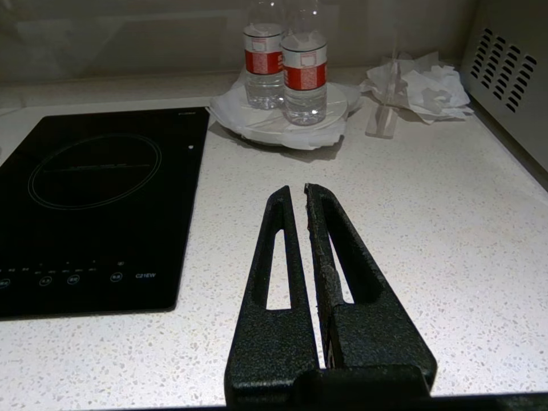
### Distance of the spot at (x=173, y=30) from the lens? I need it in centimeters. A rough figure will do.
63 cm from the camera.

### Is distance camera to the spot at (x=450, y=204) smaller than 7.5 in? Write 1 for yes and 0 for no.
0

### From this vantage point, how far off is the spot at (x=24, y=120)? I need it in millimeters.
Looks like 652 mm.

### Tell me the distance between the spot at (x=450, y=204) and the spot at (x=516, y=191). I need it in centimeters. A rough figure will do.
Roughly 9 cm in a straight line.

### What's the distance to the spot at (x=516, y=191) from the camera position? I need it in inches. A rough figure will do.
Depth: 18 in.

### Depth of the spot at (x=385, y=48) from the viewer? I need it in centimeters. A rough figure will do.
Somewhere near 67 cm.

